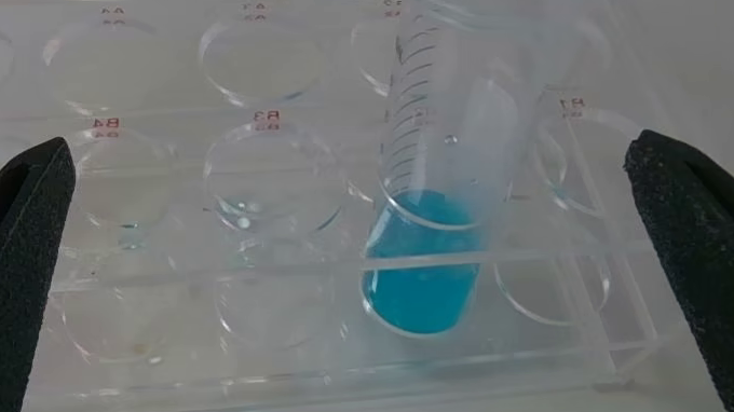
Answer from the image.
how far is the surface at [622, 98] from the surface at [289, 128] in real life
0.133 metres
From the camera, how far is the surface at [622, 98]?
0.283 metres
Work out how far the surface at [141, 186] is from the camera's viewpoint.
0.225 metres
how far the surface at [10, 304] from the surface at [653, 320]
0.198 metres
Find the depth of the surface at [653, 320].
0.229 metres
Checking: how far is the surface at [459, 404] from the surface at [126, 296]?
0.103 metres
